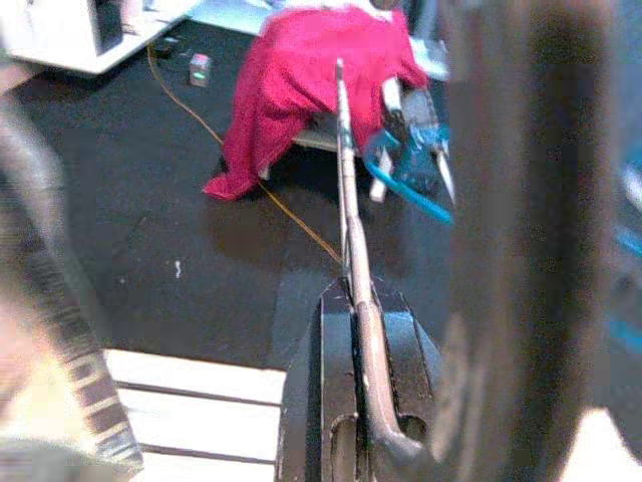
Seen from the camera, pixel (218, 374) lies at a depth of 93.4 centimeters.
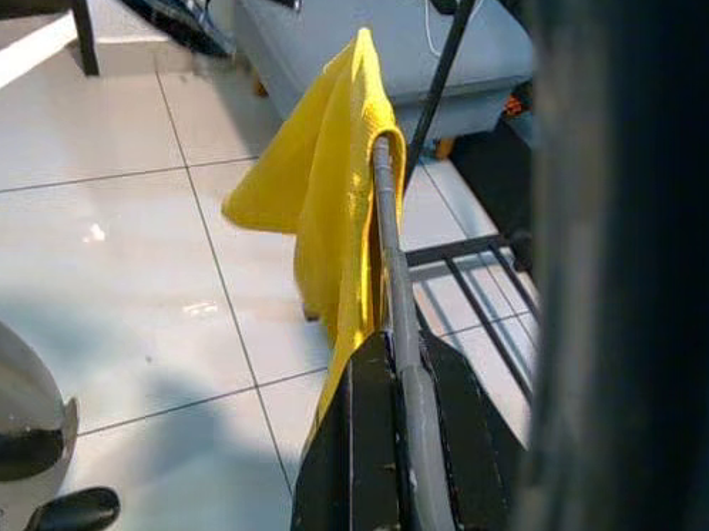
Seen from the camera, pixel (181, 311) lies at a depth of 101.7 centimeters.
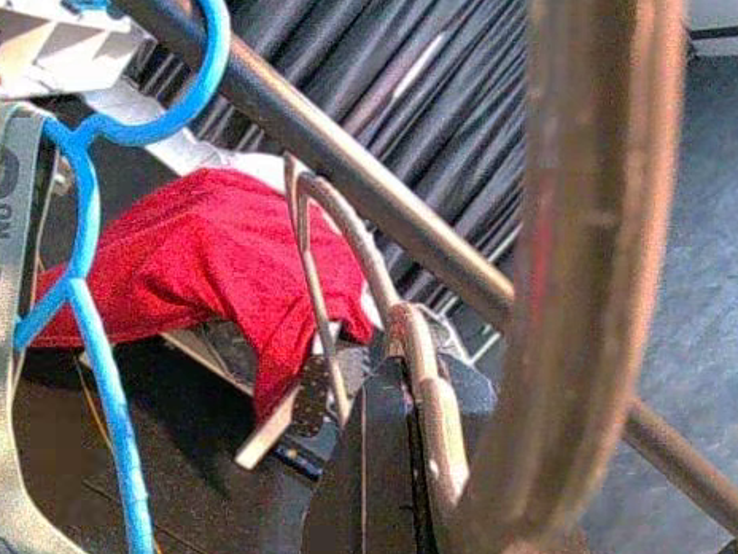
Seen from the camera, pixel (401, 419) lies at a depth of 8.0 centimeters.
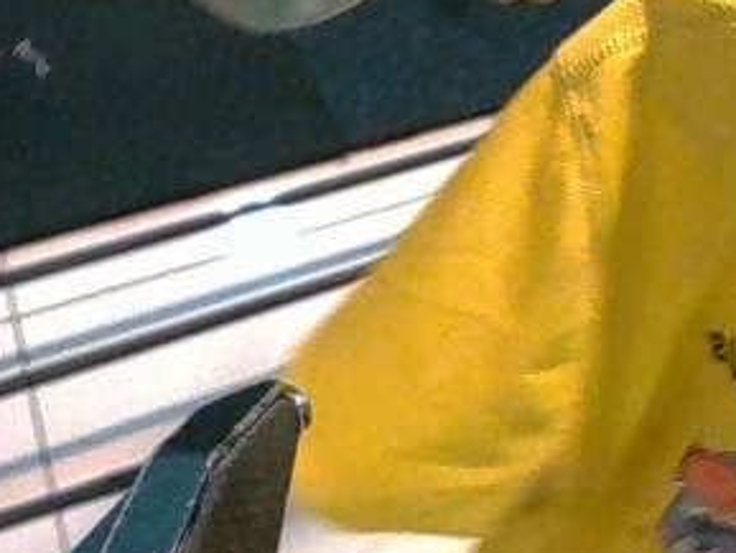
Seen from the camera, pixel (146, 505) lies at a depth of 9.0 centimeters.
